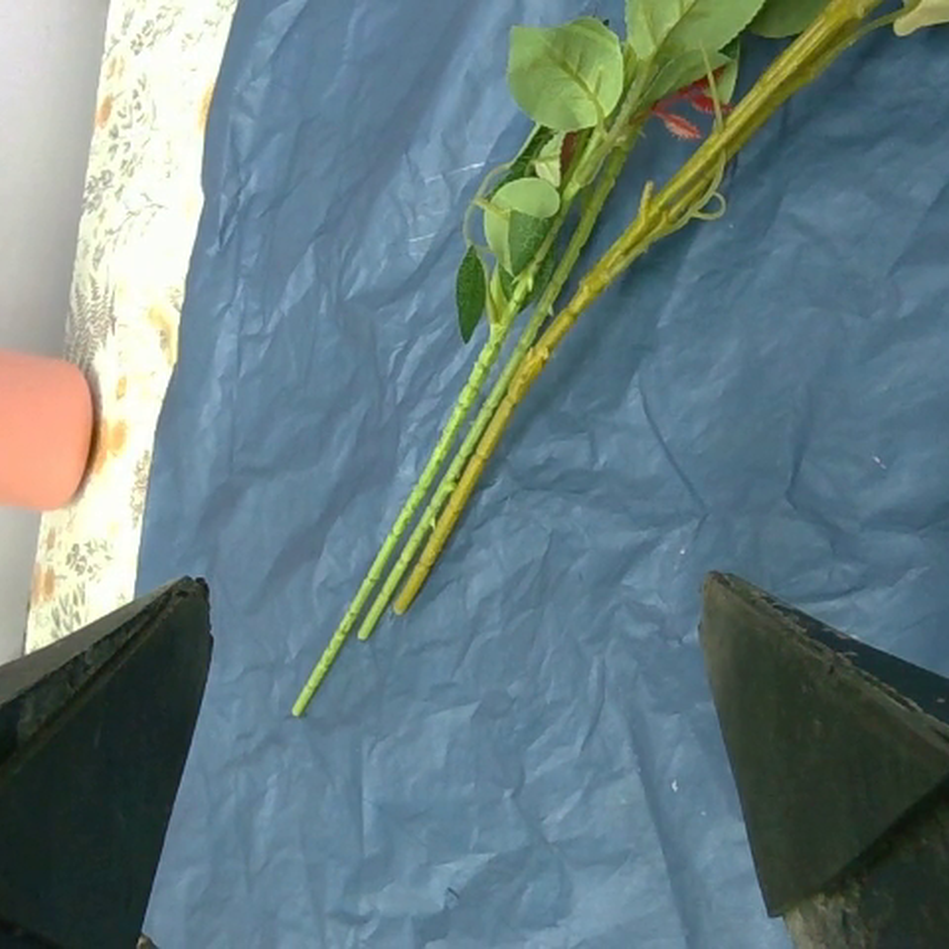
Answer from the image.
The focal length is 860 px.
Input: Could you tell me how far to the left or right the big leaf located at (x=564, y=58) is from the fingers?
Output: Estimate: 30 millimeters to the right.
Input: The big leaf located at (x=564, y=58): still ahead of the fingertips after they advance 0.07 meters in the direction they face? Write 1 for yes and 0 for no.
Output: 1
